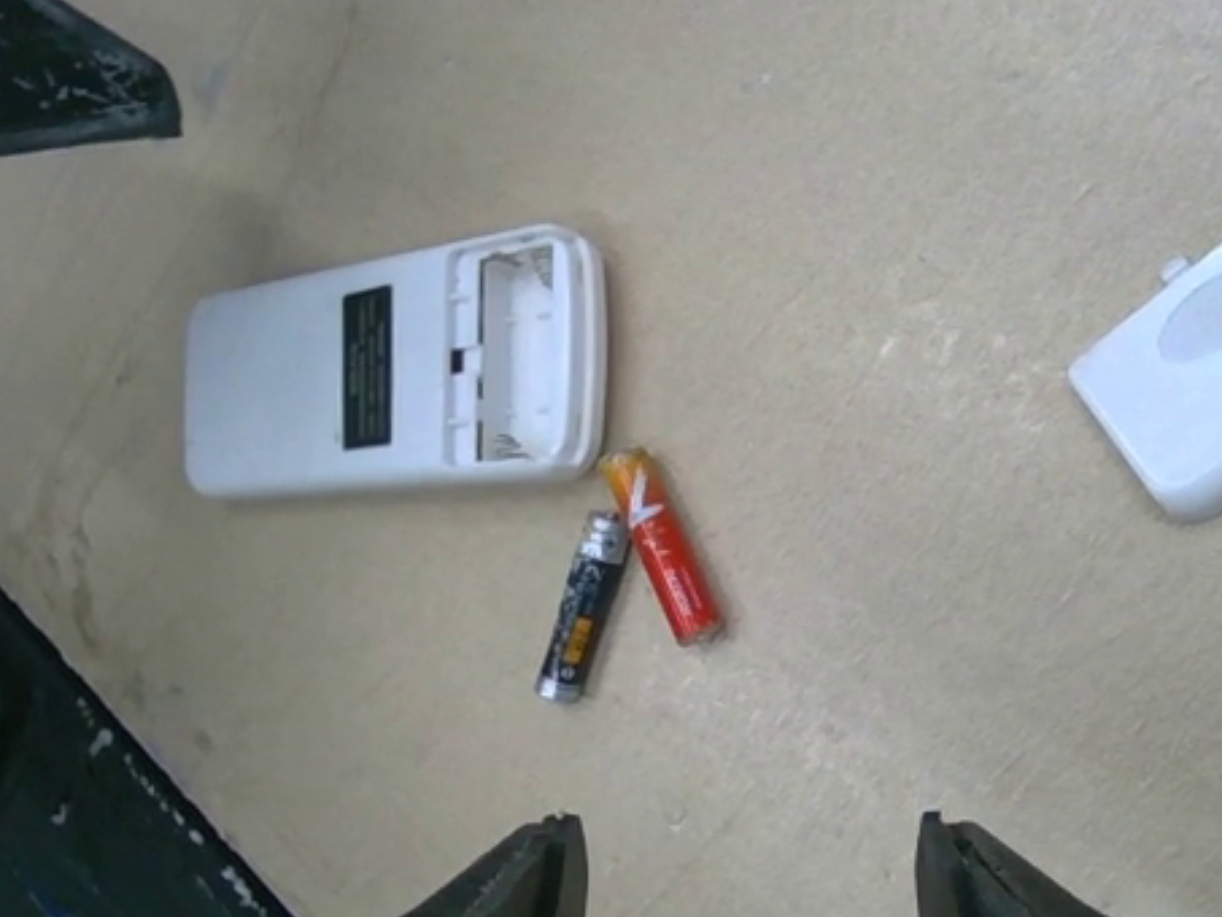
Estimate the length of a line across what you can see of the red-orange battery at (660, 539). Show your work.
True span ≈ 4.3 cm
Edges: (622, 452), (704, 640)
Span in the image = √((704 - 622)² + (640 - 452)²) = 205 px
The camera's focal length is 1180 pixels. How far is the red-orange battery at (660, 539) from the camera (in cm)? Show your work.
Depth = focal length × true span / span in the image = 1180 × 4.3 / 205 = 24.8 cm
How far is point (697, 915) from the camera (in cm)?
24.6
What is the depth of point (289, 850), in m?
0.313
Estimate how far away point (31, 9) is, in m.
0.213
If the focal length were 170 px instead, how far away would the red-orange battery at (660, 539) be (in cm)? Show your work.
Depth = focal length × true span / span in the image = 170 × 4.3 / 205 = 3.6 cm
